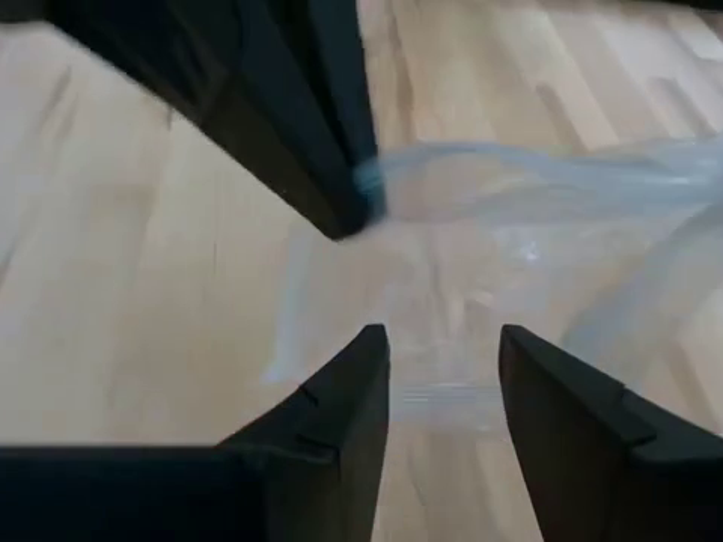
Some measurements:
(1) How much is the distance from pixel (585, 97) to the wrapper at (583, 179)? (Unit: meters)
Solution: about 0.092 m
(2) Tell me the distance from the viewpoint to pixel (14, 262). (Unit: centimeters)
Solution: about 19.8 cm
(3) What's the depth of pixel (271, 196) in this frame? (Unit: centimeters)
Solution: about 23.4 cm
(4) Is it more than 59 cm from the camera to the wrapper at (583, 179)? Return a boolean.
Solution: false
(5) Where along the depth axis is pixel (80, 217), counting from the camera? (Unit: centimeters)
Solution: about 21.5 cm
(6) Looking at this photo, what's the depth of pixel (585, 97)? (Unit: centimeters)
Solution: about 32.6 cm
